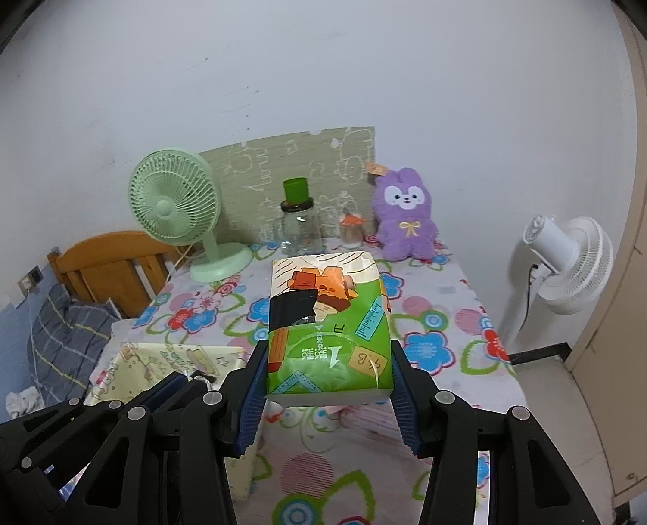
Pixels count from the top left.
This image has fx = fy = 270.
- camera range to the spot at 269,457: 23.4 centimeters.
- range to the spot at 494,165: 56.3 centimeters.
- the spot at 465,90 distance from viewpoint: 47.8 centimeters.
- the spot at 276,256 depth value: 64.6 centimeters.
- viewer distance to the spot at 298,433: 26.0 centimeters.
